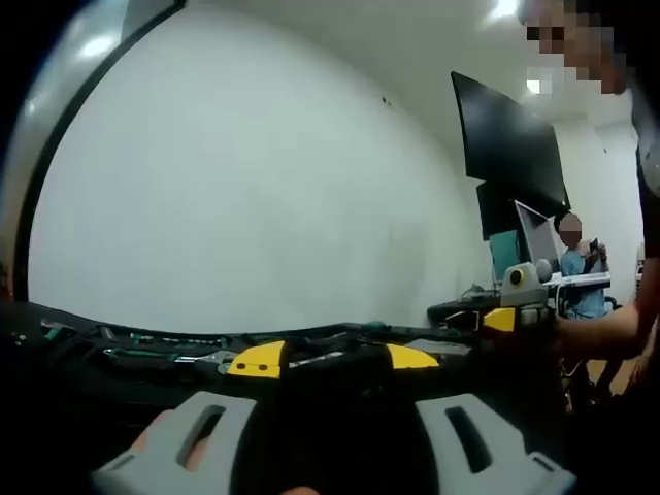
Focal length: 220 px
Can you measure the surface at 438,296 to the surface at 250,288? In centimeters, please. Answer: Just about 125.2cm.
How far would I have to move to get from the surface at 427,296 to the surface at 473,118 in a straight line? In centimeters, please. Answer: Estimated: 106.9cm.
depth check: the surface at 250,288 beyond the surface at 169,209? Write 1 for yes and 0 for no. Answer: 1
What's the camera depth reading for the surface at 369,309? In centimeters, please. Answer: The surface at 369,309 sits about 92.6cm away.
